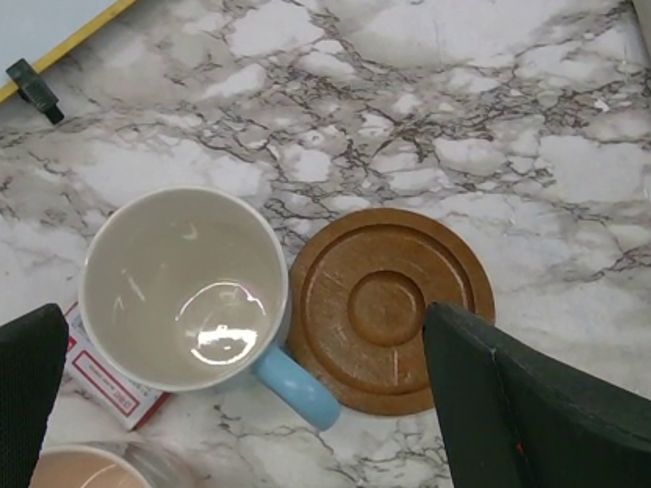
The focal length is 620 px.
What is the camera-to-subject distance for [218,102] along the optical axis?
1.219ft

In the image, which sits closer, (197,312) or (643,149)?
(197,312)

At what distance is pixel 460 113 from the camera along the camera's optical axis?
0.367 m

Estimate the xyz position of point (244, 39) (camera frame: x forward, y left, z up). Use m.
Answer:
(0.385, 0.051, 0.129)

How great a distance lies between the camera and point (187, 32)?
1.269 ft

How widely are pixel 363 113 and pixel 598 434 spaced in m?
0.310

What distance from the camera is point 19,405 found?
0.116 meters

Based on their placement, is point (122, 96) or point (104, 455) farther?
point (122, 96)

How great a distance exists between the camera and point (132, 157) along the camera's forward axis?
36.2cm

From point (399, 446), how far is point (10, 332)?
0.237 m

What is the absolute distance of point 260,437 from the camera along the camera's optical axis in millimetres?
314

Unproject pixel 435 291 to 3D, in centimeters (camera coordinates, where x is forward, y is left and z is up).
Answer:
(32.7, -5.7, -2.5)

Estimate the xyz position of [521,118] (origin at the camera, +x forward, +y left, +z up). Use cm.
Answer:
(36.5, -11.3, 7.3)

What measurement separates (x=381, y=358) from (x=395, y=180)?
10.3 cm

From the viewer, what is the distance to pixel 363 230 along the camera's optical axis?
337mm

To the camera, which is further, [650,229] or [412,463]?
[650,229]

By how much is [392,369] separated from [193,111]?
0.631 feet

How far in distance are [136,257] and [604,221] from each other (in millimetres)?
249

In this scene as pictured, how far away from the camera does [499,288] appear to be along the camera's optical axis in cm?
33.6

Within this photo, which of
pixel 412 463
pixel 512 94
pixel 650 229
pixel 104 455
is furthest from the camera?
pixel 512 94

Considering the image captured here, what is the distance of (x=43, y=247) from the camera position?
34.6 centimetres

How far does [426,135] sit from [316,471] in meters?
0.196

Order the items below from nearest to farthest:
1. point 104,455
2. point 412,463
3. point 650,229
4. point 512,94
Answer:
point 104,455, point 412,463, point 650,229, point 512,94
